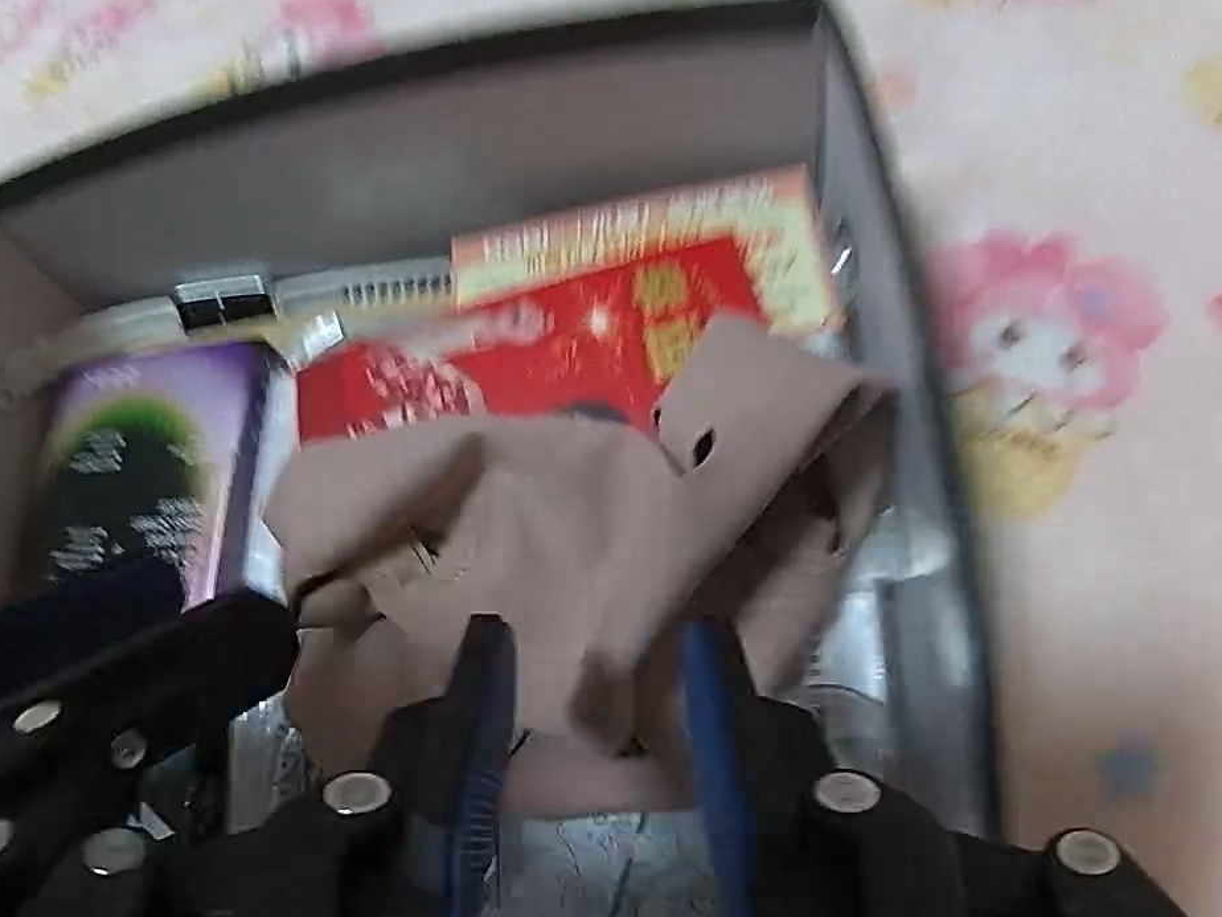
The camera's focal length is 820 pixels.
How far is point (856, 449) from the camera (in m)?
0.176
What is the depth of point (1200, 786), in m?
0.158
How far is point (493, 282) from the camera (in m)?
0.233
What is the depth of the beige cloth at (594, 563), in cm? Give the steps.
Actual span ≈ 8.7 cm
Endpoints: (549, 416), (669, 804)
Span in the image = sqrt((669 - 549)^2 + (804 - 416)^2) = 406 px
Depth = focal length * actual span / span in the image = 820 * 8.7 / 406 = 17.6 cm
